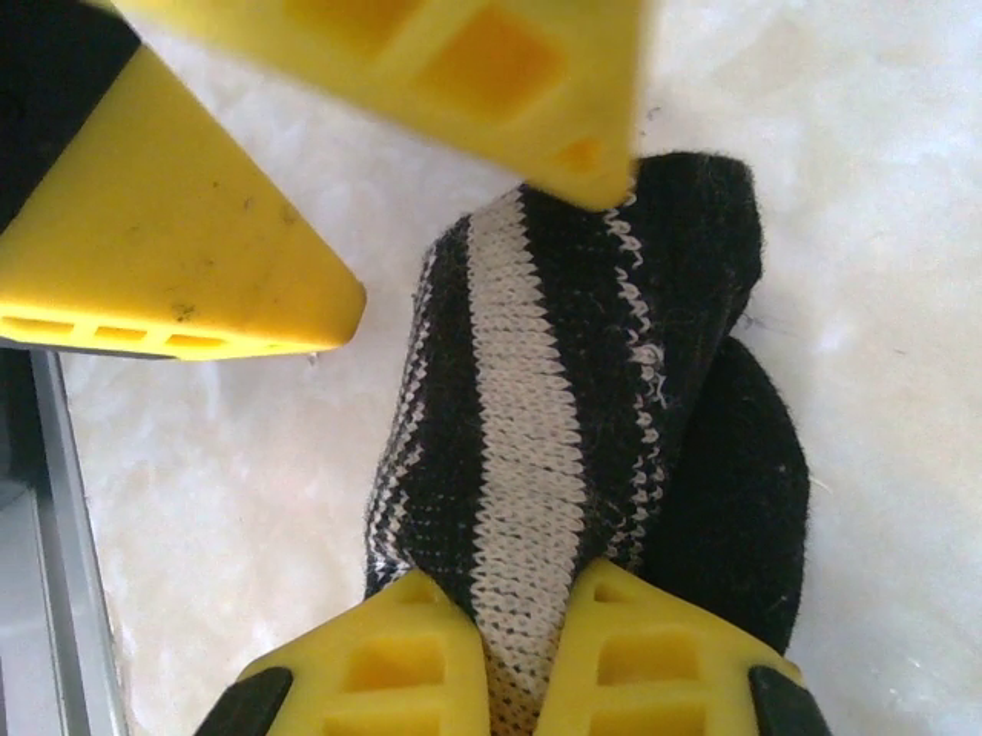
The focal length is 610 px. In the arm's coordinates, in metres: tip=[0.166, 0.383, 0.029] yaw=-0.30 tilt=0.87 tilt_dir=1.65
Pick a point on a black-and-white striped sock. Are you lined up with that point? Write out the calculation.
Black-and-white striped sock: at (537, 414)
Spot straight below the gripper: (549, 598)
Error right in the picture: about 0.015 m
Error up in the picture: about 0.023 m
Picture right, in the arm's axes = (cos(yaw), sin(yaw)) = (cos(-0.30), sin(-0.30)) = (0.955, -0.296)
Picture up, in the arm's axes = (-sin(yaw), cos(yaw)) = (0.296, 0.955)
Move = error right * picture right + error up * picture up = 0.015 * (0.955, -0.296) + 0.023 * (0.296, 0.955) = (0.021, 0.018) m
New position = tip + move = (0.166, 0.383) + (0.021, 0.018) = (0.187, 0.401) m
Length of the move = sqrt(0.021^2 + 0.018^2) = 0.028 m
Lined up (within 0.02 m)? 0.028 >= 0.02, so no
